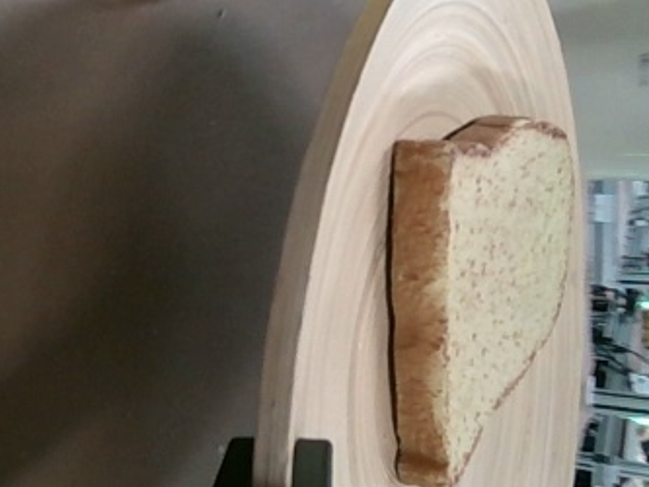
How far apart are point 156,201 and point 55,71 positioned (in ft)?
0.187

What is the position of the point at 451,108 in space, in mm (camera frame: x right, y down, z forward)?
(42, -46, 253)

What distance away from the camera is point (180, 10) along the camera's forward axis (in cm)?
25.2

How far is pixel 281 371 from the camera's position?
138 millimetres

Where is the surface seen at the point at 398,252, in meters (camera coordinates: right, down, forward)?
(0.022, 0.002, 0.222)

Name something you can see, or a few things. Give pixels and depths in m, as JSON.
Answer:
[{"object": "plate", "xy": [357, 240], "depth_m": 0.204}, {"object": "bread", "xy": [484, 279], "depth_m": 0.247}]

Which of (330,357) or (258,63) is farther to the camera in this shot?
(258,63)

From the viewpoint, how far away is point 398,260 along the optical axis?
22.2 cm

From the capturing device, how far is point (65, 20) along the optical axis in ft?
0.675

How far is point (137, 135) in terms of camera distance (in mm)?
235

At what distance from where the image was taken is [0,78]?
0.187 meters

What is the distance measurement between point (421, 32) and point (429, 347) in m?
0.093

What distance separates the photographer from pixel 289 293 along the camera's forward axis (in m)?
0.144

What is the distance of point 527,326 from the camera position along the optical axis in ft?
0.961

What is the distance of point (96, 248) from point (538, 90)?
0.186 meters

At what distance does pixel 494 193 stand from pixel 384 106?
0.059 meters

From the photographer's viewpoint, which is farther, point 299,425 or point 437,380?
point 437,380

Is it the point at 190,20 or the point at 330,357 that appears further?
the point at 190,20
